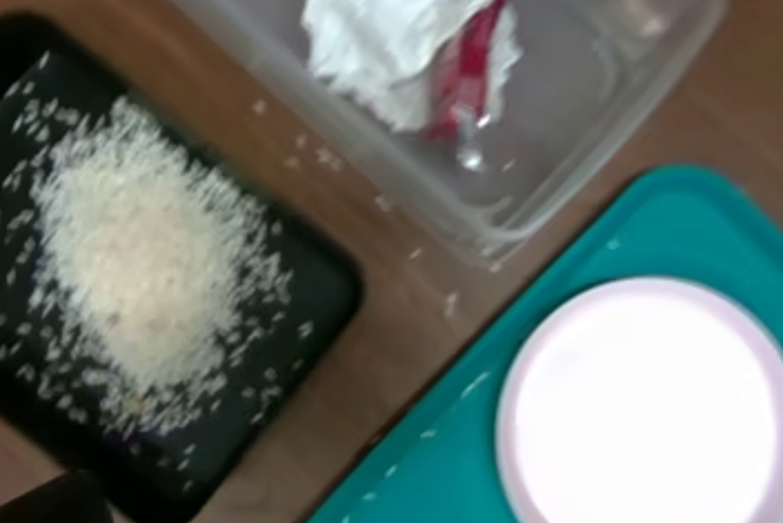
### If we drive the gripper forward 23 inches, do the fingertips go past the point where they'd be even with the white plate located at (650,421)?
yes

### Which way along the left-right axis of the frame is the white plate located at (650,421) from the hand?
right

